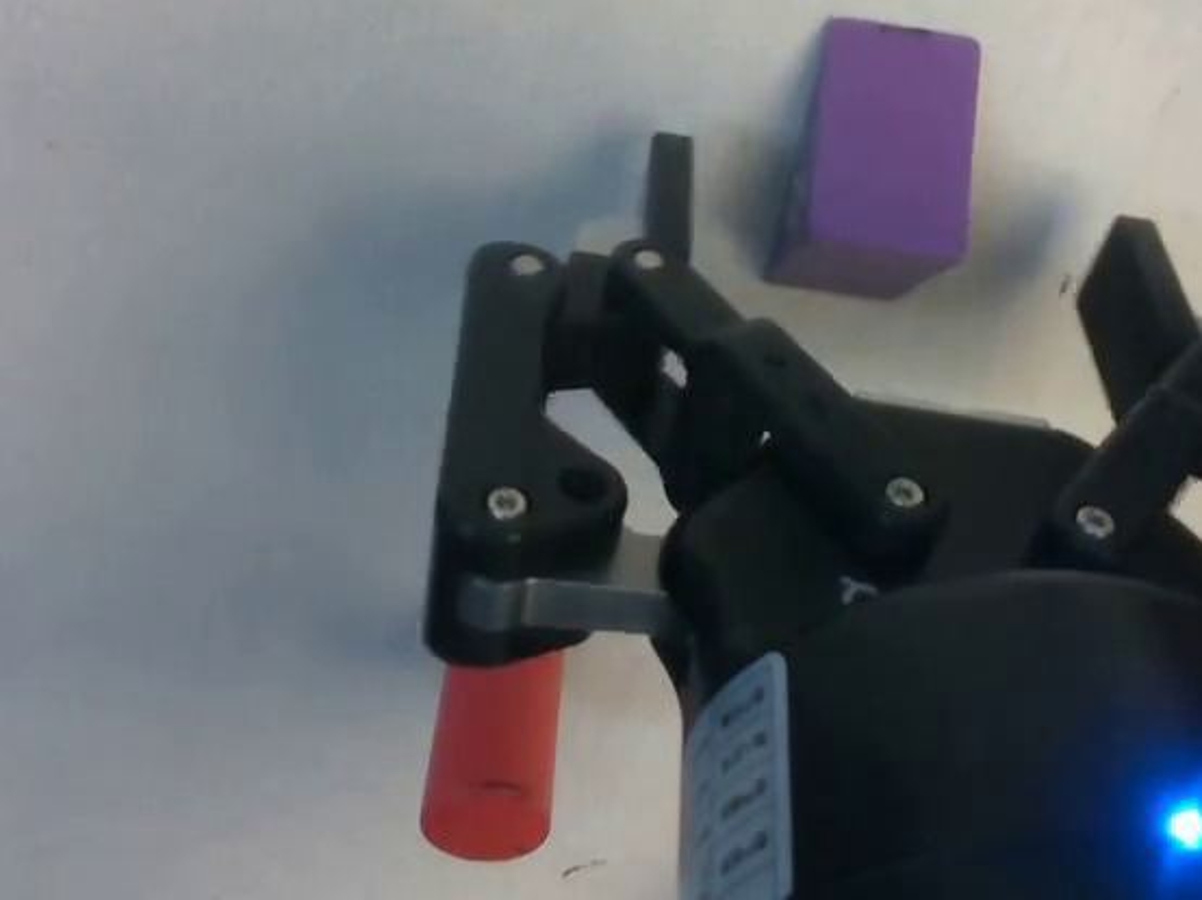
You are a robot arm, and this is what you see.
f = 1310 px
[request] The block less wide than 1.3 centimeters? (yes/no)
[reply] No
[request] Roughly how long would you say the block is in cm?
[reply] 5.3 centimeters
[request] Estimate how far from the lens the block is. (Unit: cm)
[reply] 23.2 centimeters
